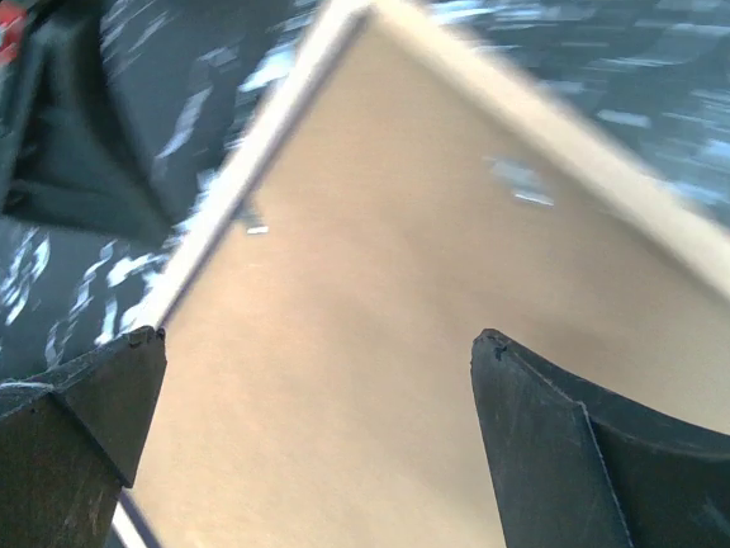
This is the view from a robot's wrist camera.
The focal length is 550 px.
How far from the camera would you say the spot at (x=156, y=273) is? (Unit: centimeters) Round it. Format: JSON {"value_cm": 33}
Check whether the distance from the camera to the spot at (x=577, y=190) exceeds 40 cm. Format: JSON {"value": false}
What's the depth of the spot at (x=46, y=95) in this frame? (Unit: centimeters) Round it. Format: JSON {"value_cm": 21}
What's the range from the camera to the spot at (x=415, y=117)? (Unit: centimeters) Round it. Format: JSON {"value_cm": 24}
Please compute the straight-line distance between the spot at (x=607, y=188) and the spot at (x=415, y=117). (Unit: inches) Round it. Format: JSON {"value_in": 3}
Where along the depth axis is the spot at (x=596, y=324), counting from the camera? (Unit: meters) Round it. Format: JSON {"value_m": 0.21}
